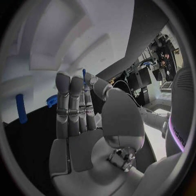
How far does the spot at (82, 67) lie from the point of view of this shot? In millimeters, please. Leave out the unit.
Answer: 124
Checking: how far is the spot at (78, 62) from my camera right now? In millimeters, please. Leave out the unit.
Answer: 101
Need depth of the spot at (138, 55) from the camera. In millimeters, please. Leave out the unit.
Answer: 241
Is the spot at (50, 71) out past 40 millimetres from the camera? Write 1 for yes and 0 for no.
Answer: 1
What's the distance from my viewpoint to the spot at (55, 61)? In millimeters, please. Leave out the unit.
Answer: 65
